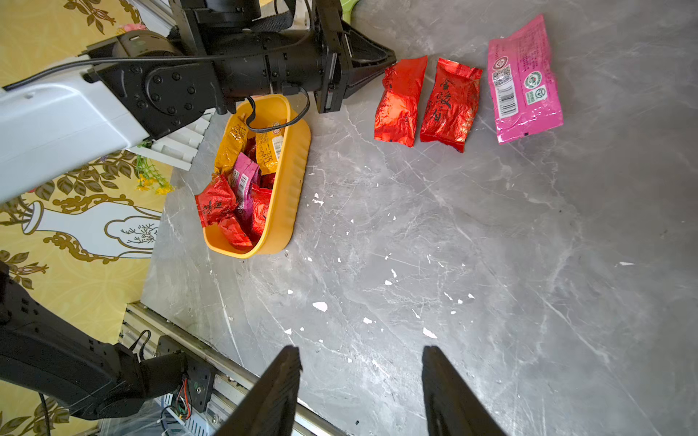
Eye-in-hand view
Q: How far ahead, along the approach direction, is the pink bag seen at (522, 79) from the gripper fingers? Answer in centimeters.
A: About 21.0 centimeters
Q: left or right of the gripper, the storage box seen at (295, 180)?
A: Left
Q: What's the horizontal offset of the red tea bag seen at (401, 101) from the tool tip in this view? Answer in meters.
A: Right by 0.053 meters
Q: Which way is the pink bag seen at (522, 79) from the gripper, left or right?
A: Right
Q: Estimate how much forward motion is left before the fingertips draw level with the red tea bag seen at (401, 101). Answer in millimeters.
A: About 274 millimeters
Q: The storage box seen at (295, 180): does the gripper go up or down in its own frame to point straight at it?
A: Down
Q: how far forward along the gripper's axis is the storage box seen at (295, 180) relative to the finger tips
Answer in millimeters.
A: About 309 millimeters
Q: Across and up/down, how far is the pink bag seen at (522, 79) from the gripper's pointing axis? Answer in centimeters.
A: Right by 16.1 centimeters; up by 9.5 centimeters
